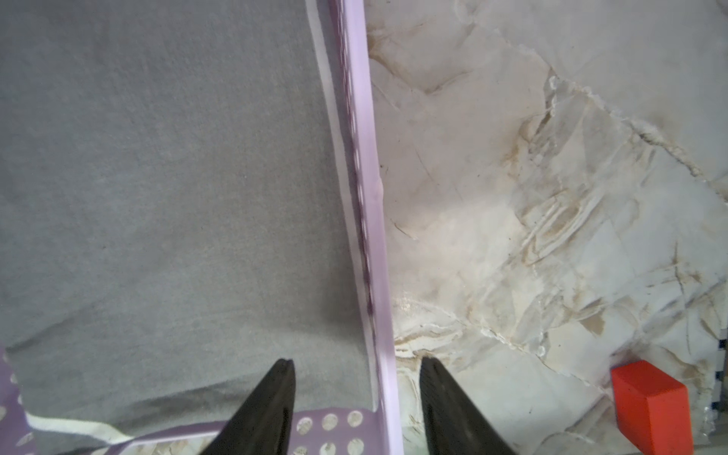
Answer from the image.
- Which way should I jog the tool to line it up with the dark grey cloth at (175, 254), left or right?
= left
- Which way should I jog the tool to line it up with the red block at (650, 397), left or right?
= right
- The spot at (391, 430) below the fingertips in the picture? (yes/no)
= yes
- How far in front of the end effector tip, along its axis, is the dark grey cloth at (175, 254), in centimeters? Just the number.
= 3.1
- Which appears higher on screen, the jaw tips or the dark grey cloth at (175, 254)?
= the dark grey cloth at (175, 254)
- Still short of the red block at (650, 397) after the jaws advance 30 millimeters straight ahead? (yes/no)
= yes
